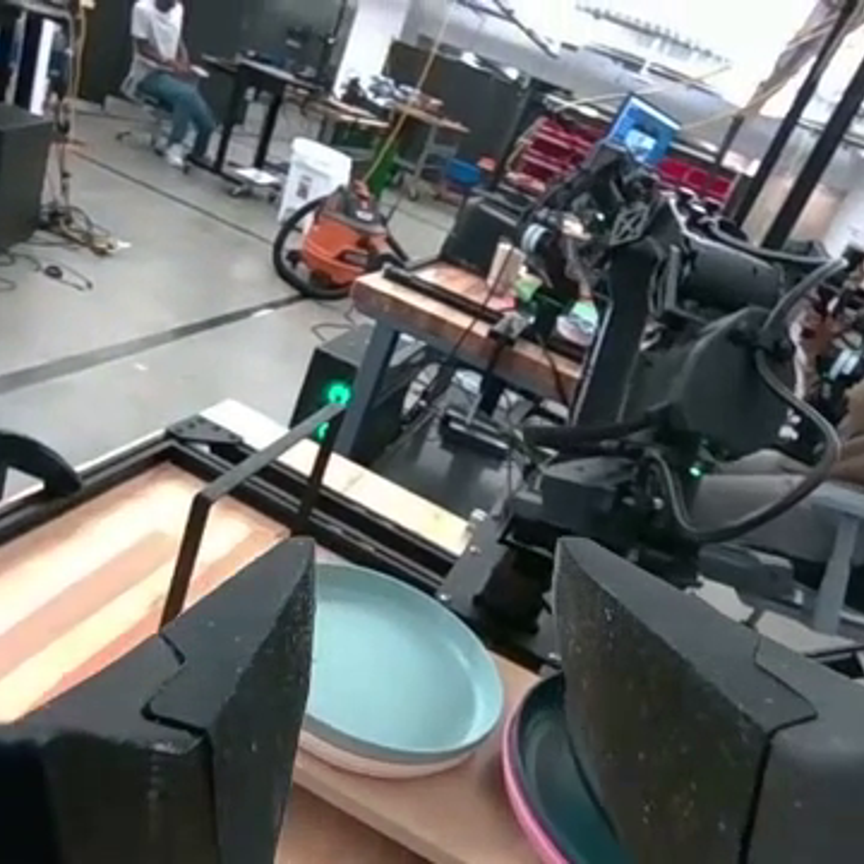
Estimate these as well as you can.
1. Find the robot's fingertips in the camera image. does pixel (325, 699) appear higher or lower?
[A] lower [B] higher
A
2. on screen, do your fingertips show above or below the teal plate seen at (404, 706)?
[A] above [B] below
A
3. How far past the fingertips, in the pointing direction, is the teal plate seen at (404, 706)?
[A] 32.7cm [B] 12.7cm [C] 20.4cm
A
